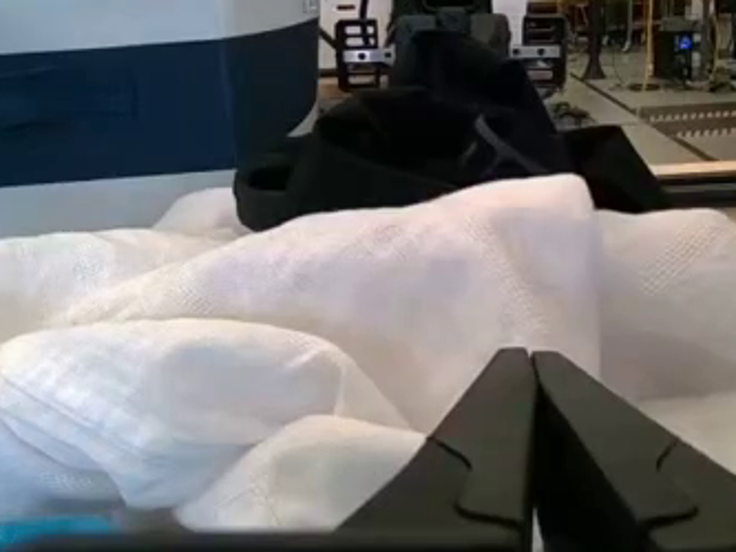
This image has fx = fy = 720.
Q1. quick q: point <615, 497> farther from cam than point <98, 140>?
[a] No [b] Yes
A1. [a]

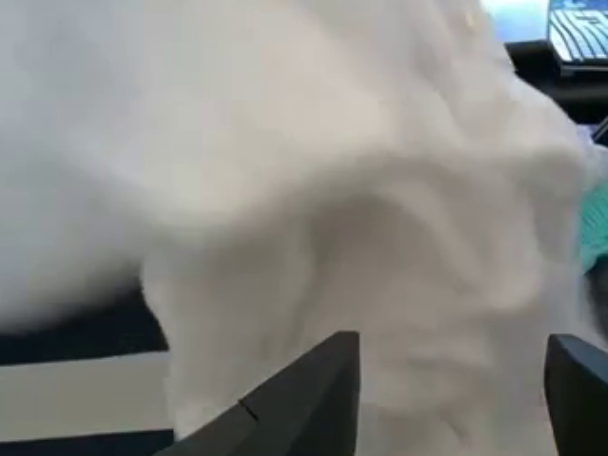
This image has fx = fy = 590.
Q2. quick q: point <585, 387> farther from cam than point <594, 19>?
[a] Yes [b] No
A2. [b]

